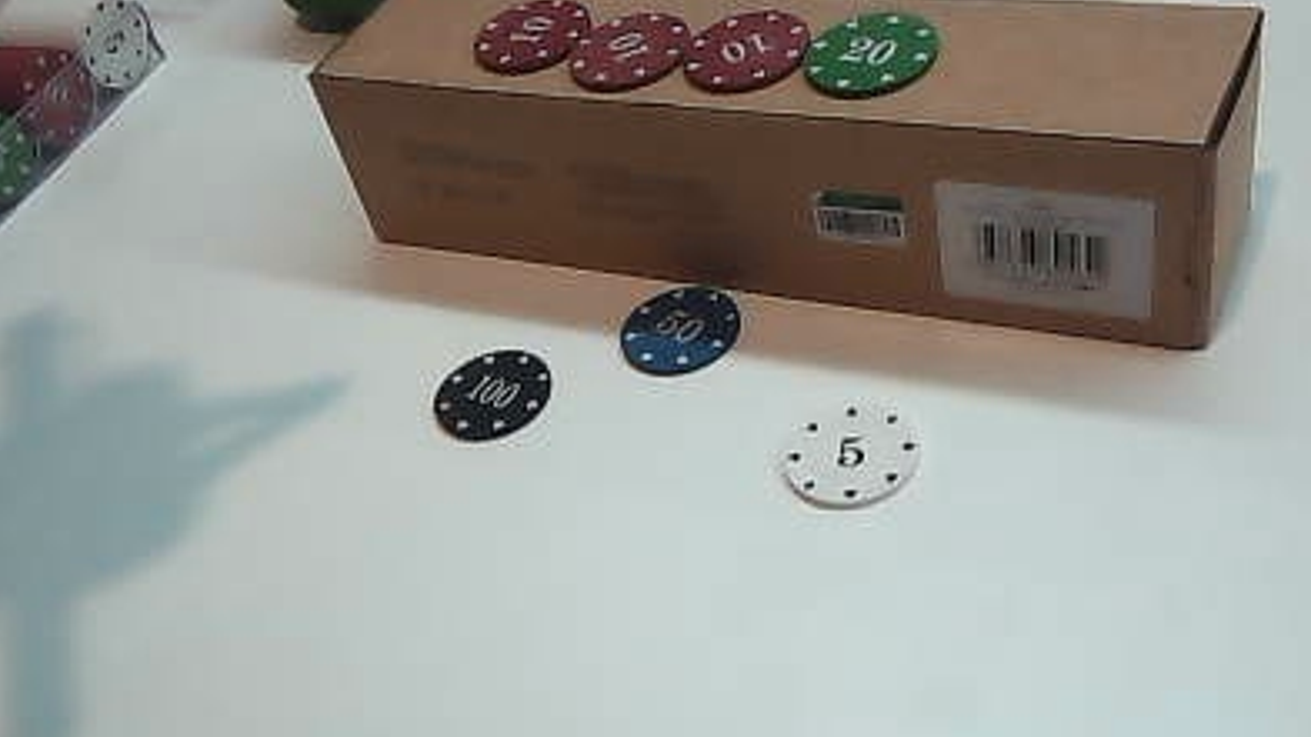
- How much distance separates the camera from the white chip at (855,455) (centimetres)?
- approximately 42.9 cm
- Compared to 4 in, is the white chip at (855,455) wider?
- no
